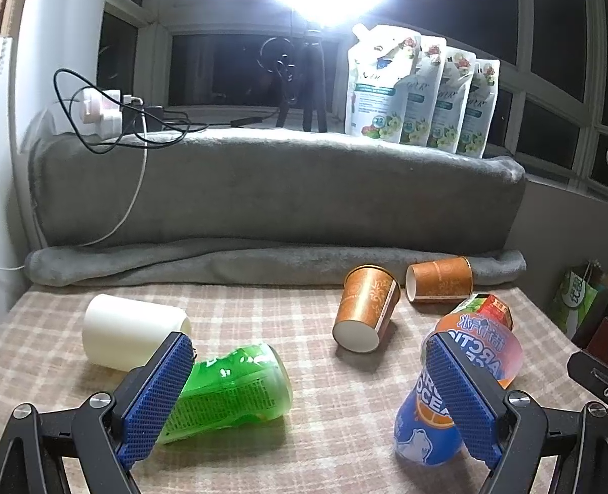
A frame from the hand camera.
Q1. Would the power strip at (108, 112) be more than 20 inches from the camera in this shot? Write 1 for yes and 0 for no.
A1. 0

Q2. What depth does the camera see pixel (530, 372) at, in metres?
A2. That's 0.290 metres.

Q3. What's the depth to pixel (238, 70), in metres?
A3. It's 1.014 metres away.

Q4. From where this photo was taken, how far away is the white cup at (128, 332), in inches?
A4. Its depth is about 9.3 inches.

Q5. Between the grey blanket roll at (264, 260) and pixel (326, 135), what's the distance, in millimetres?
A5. Close to 195 millimetres.

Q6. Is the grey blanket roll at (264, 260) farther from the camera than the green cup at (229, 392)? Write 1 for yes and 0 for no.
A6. 1

